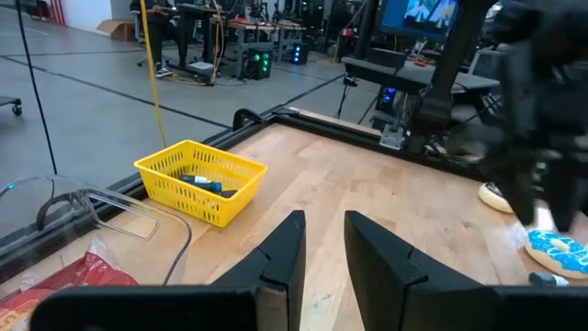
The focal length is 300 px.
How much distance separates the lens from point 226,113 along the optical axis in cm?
321.7

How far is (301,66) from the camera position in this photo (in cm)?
577.9

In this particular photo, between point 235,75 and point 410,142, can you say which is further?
point 235,75

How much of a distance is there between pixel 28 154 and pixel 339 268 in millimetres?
2413

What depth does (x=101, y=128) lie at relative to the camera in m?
2.426

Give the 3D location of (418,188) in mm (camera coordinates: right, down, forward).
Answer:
(246, 39, 599)

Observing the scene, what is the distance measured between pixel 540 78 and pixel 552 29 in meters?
0.048

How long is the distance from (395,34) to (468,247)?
87.5cm

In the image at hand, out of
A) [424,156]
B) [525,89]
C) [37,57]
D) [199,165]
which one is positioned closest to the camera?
[525,89]

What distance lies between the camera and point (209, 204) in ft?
1.234

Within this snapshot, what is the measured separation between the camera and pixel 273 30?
492.1cm

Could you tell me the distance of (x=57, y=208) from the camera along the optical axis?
355 millimetres

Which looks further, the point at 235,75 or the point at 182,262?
the point at 235,75

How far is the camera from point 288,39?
18.131 ft

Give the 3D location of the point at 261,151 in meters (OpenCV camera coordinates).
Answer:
(-0.074, -0.037, 0.630)

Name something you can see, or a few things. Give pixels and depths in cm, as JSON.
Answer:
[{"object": "yellow basket", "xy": [203, 179], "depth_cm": 45.9}]

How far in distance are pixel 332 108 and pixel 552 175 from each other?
3722 mm

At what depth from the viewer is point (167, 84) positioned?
382.8 centimetres
